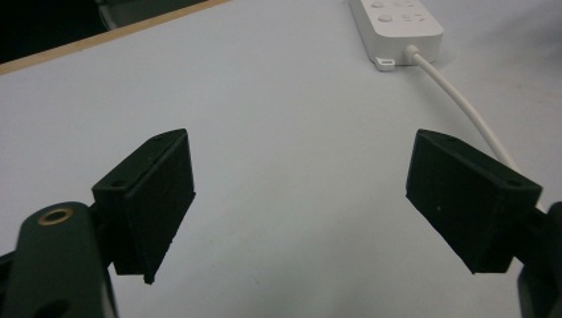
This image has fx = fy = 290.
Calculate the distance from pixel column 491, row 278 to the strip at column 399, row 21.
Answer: about 26.5 centimetres
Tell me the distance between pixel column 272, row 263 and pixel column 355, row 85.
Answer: about 19.7 centimetres
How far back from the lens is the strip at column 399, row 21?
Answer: about 30.8 centimetres
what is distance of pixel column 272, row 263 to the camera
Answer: about 16.5 centimetres
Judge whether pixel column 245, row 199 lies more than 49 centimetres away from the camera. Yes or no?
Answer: no
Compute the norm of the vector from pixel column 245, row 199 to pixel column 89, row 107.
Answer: about 21.2 centimetres
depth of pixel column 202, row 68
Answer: about 33.4 centimetres
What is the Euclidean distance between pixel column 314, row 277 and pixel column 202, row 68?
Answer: about 27.0 centimetres
